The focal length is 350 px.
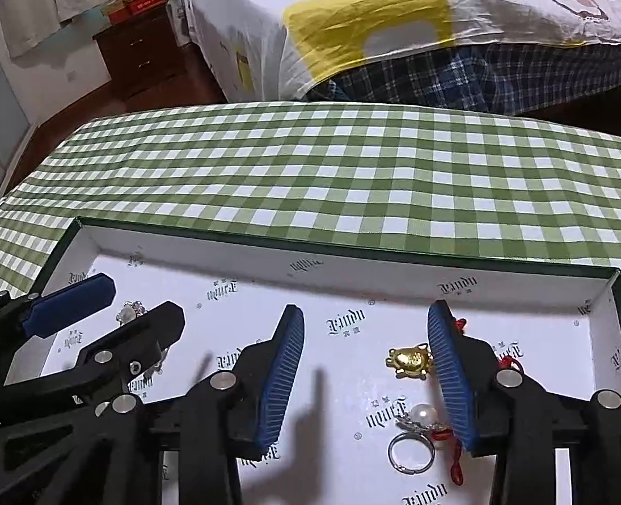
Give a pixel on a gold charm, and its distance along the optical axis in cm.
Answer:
(409, 361), 14.4 cm

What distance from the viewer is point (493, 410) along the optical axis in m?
0.066

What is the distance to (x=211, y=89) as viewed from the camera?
1527 millimetres

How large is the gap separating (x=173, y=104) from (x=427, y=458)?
177.8cm

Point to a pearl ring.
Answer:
(416, 437)

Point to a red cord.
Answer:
(454, 454)

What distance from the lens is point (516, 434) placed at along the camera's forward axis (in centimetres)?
5.5

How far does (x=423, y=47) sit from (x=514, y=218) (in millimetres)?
285

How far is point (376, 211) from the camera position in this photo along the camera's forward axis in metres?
0.218

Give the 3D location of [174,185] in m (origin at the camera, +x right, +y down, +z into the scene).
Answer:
(-0.121, -0.056, 0.286)

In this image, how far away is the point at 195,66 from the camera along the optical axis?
71.32 inches

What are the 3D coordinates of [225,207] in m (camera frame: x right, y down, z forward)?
(-0.061, -0.031, 0.244)

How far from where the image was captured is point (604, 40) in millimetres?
427

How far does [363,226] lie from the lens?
21.0cm

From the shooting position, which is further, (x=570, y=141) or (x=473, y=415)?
(x=570, y=141)

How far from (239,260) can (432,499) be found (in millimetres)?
144

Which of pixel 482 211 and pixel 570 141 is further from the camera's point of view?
pixel 570 141

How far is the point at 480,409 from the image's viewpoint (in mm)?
67

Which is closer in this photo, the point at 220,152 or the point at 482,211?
the point at 482,211

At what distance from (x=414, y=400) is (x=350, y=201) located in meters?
0.137
